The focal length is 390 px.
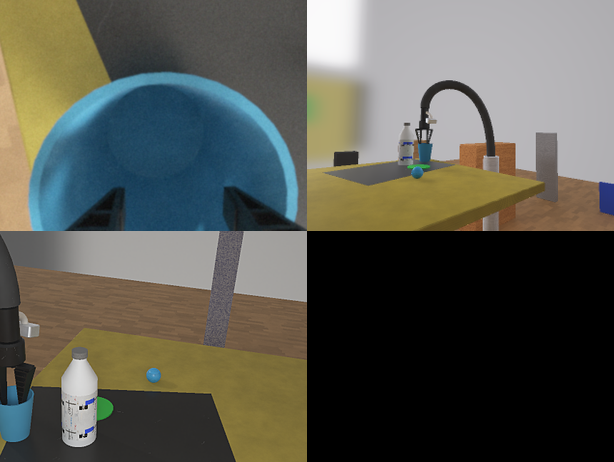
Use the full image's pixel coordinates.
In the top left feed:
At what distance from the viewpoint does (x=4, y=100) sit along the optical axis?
107.6cm

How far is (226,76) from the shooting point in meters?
0.200

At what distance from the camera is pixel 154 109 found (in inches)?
7.82

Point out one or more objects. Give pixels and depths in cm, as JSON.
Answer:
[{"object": "cup", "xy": [163, 186], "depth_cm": 19.8}]

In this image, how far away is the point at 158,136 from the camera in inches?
7.93

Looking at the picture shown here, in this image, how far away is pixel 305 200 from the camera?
21.5cm

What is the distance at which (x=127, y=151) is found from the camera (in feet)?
0.666

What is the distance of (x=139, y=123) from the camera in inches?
7.87

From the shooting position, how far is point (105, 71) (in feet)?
0.651
